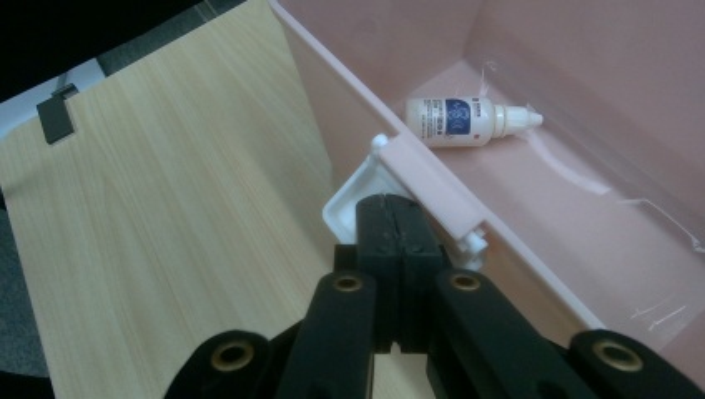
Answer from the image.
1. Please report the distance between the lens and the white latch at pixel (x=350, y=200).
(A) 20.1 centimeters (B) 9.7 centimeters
(B)
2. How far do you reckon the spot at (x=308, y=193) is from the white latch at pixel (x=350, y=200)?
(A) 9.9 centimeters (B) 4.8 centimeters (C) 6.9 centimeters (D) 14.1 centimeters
(D)
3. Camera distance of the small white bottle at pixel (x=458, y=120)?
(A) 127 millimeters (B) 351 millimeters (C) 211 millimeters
(C)
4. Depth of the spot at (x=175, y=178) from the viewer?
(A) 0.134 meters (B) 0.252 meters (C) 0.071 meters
(B)
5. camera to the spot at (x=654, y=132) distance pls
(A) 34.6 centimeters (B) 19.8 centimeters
(B)
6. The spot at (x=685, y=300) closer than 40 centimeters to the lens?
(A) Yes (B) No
(A)
